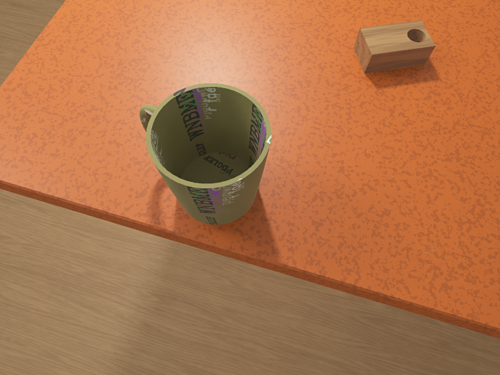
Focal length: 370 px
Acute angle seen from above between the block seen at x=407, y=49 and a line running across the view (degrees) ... 11 degrees
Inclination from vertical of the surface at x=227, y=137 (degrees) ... 5 degrees
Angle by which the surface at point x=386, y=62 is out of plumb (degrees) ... 0 degrees
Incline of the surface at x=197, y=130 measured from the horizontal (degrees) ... 85 degrees
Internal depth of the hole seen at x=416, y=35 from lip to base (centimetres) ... 1.2 cm
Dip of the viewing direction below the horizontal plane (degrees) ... 65 degrees
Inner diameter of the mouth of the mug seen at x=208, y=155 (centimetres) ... 8.8 cm
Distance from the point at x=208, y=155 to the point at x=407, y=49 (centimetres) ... 25.3 cm
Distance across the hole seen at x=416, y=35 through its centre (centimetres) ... 2.1 cm
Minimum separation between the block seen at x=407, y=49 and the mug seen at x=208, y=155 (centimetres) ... 18.2 cm
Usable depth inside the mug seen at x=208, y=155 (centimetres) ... 9.1 cm
